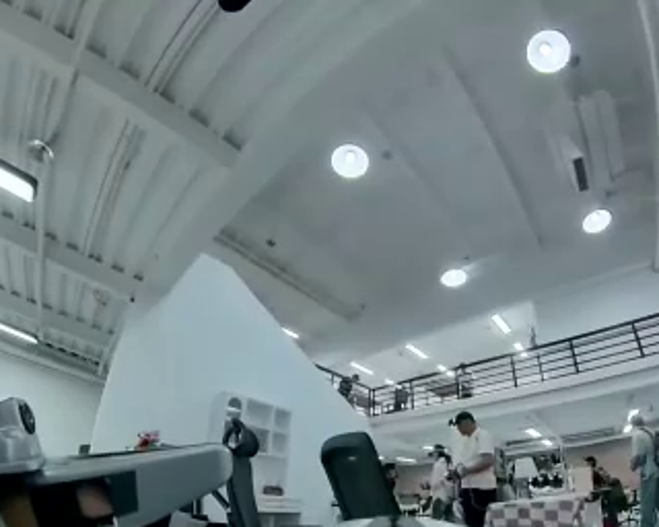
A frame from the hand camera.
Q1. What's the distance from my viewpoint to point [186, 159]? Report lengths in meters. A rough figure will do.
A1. 2.06 meters

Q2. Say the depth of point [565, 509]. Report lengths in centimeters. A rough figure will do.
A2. 102 centimeters

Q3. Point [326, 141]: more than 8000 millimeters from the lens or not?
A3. no

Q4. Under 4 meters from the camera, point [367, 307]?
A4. no

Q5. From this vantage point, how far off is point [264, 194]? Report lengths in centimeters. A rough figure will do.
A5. 602 centimeters

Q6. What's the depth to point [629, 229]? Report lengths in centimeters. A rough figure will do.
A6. 458 centimeters

